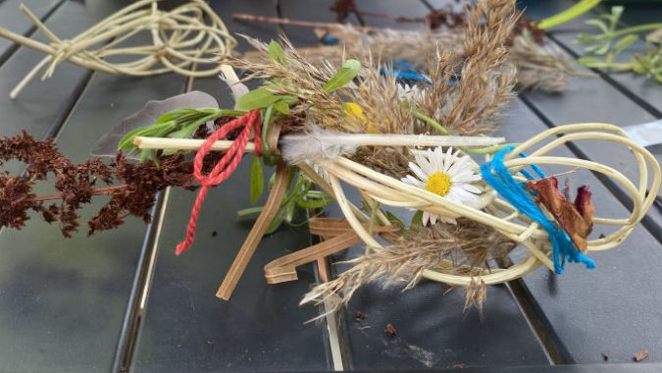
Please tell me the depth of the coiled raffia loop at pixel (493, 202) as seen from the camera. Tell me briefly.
About 37.3 centimeters from the camera.
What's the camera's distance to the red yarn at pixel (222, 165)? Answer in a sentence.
The depth is 36.0 centimeters.
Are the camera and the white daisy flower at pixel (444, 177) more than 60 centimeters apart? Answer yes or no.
no
